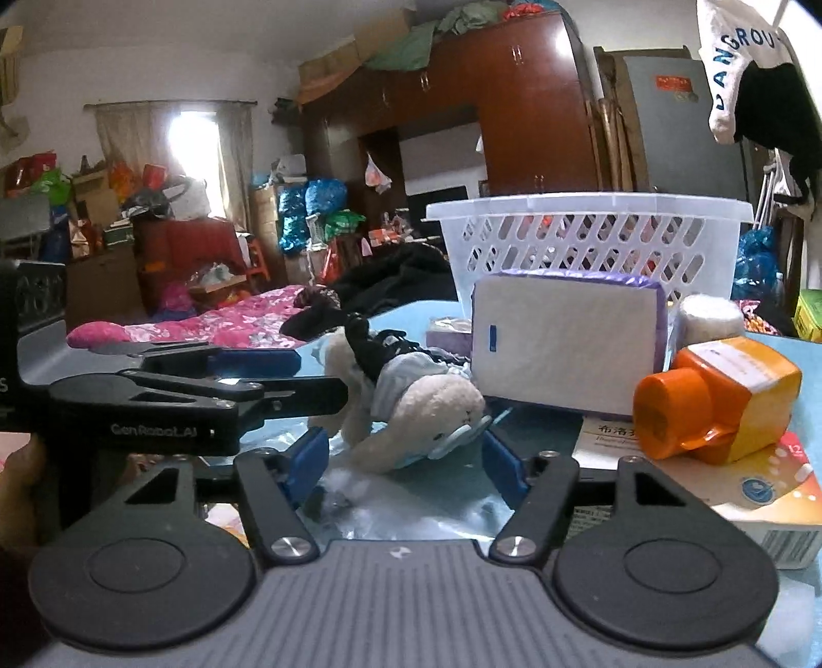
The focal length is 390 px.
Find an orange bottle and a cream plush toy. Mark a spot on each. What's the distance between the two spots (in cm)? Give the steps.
Orange bottle: at (723, 402), depth ≈ 10.4 cm
Cream plush toy: at (429, 407), depth ≈ 15.1 cm
Difference across the image ≈ 10.7 cm
Depth difference = 15.1 - 10.4 = 4.7 cm
Distance = sqrt(difference across the image^2 + depth difference^2) = sqrt(10.7^2 + 4.7^2) = 11.7 cm
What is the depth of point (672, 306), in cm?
22.8
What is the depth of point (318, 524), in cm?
14.9
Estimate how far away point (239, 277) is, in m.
2.873
